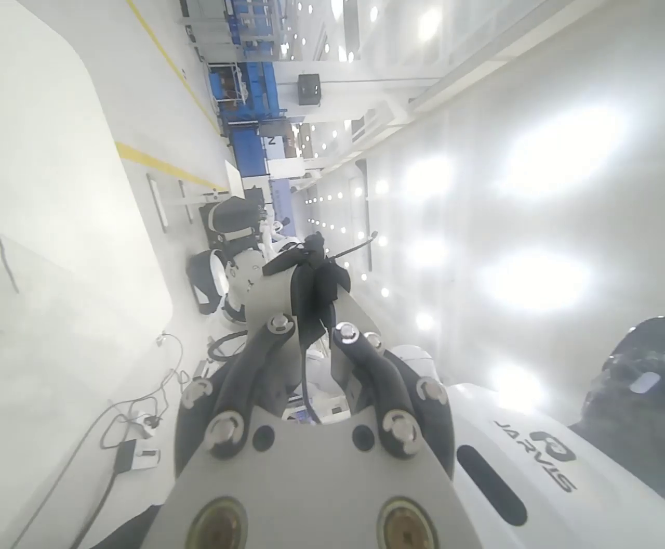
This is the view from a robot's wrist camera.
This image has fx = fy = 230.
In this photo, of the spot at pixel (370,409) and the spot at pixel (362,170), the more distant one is the spot at pixel (362,170).
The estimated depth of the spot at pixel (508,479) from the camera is 22 centimeters.
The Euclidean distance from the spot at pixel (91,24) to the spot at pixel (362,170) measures 561 centimeters.
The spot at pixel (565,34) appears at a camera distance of 272 centimeters.
